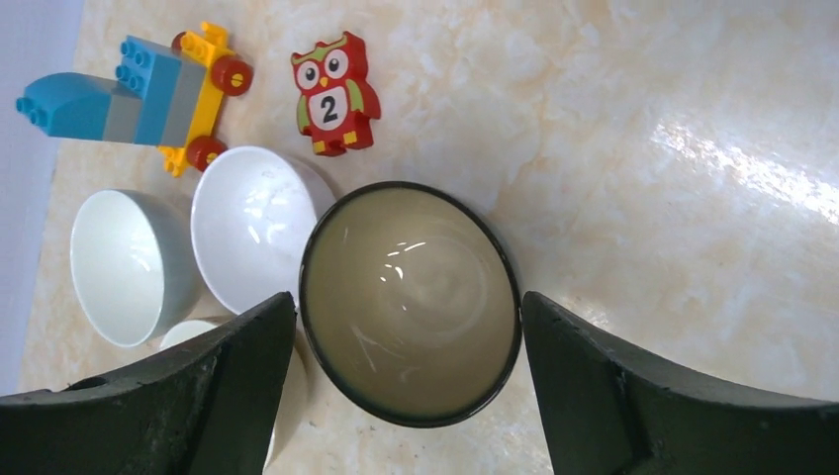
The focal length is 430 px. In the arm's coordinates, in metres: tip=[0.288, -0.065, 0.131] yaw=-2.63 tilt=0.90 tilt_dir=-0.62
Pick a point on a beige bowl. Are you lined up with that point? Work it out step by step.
Beige bowl: pixel (409, 292)
Where the gripper would land if lowered straight down: (506, 261)
Offset right in the picture ≈ -0.065 m
Offset up in the picture ≈ -0.023 m
Picture right, in the arm's axes = (cos(yaw), sin(yaw)) = (cos(-2.63), sin(-2.63)) = (-0.872, -0.490)
Picture up, in the arm's axes = (-sin(yaw), cos(yaw)) = (0.490, -0.872)
Move = offset right × picture right + offset up × picture up = -0.065 × (-0.872, -0.490) + (-0.023) × (0.490, -0.872) = (0.045, 0.052) m
Goal = tip + move = (0.288, -0.065) + (0.045, 0.052) = (0.333, -0.013) m
Length of the move = √(0.045² + 0.052²) = 0.069 m
Lined up (within 0.02 m)? 0.069 ≥ 0.02, so no
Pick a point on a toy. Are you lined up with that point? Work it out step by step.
Toy: pixel (339, 108)
Where the gripper would land if lowered straight down: (506, 261)
Offset right in the picture ≈ -0.102 m
Offset up in the picture ≈ 0.094 m
Picture right, in the arm's axes = (cos(yaw), sin(yaw)) = (cos(-2.63), sin(-2.63)) = (-0.872, -0.490)
Picture up, in the arm's axes = (-sin(yaw), cos(yaw)) = (0.490, -0.872)
Move = offset right × picture right + offset up × picture up = -0.102 × (-0.872, -0.490) + 0.094 × (0.490, -0.872) = (0.135, -0.032) m
Goal = tip + move = (0.288, -0.065) + (0.135, -0.032) = (0.423, -0.097) m
Length of the move = √(0.135² + (-0.032)²) = 0.139 m
Lined up (within 0.02 m)? 0.139 ≥ 0.02, so no
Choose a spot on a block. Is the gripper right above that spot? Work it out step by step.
Block: pixel (193, 71)
Where the gripper would land if lowered straight down: (506, 261)
Offset right in the picture ≈ -0.210 m
Offset up in the picture ≈ 0.126 m
Picture right, in the arm's axes = (cos(yaw), sin(yaw)) = (cos(-2.63), sin(-2.63)) = (-0.872, -0.490)
Picture up, in the arm's axes = (-sin(yaw), cos(yaw)) = (0.490, -0.872)
Move = offset right × picture right + offset up × picture up = -0.210 × (-0.872, -0.490) + 0.126 × (0.490, -0.872) = (0.245, -0.007) m
Goal = tip + move = (0.288, -0.065) + (0.245, -0.007) = (0.533, -0.072) m
Length of the move = √(0.245² + (-0.007)²) = 0.245 m
Lined up (within 0.02 m)? 0.245 ≥ 0.02, so no
